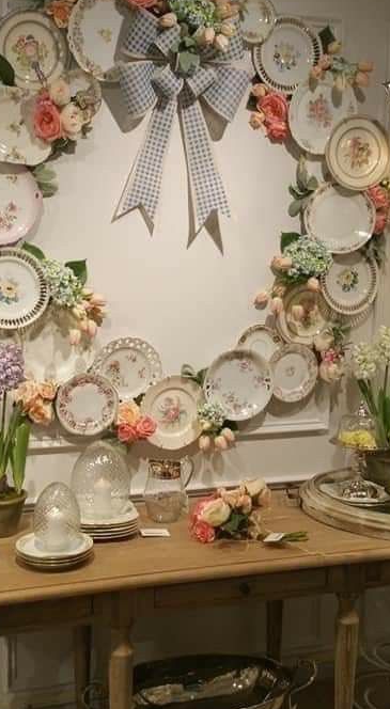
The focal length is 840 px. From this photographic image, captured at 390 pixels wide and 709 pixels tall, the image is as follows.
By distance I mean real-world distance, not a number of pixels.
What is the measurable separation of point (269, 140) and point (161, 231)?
452 millimetres

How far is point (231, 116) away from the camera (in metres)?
2.56

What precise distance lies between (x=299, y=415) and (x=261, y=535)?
24.2 inches

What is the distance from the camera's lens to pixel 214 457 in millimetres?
2684

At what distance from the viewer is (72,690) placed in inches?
102

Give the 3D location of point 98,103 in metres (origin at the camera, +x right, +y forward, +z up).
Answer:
(-0.28, 2.42, 0.73)

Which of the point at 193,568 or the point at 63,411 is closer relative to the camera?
the point at 193,568

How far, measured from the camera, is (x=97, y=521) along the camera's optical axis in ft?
7.34

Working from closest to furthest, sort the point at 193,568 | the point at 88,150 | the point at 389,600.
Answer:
the point at 193,568 < the point at 88,150 < the point at 389,600

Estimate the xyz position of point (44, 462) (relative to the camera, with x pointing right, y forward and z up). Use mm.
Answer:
(-452, 2493, -325)

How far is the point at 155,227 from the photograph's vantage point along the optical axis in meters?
2.54

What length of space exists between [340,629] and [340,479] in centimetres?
55

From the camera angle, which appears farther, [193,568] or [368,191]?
[368,191]

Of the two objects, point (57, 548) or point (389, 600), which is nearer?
point (57, 548)

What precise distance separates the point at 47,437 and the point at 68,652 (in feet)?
2.27

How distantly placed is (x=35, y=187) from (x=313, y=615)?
170 centimetres

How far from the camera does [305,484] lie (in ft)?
8.66

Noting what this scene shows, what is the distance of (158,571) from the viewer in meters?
2.02

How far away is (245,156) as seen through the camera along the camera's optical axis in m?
2.61

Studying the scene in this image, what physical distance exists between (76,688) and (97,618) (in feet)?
2.10

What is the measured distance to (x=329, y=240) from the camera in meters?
2.71

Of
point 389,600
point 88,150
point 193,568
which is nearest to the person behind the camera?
point 193,568

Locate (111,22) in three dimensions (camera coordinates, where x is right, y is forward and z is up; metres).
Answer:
(-0.24, 2.41, 0.95)
